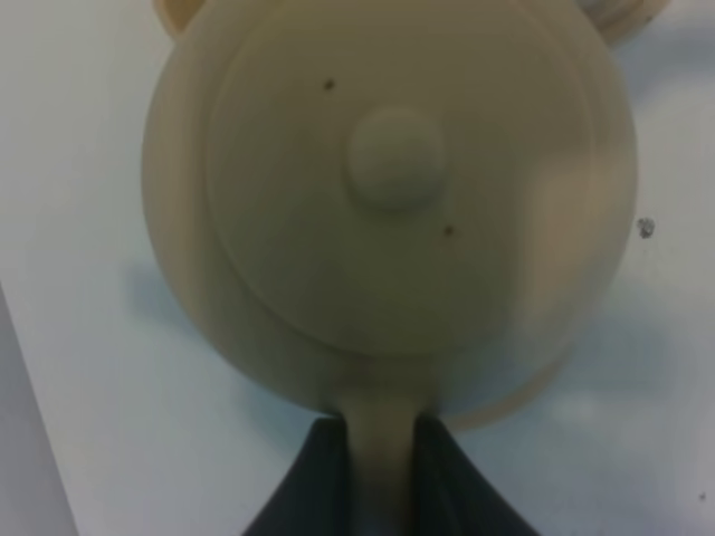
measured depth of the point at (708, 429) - 20.1 cm.
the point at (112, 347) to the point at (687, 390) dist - 26.1 cm.
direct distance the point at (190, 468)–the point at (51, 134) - 17.3 cm.
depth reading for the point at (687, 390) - 20.1 cm.
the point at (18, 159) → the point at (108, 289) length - 8.2 cm.
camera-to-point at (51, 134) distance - 32.4 cm.
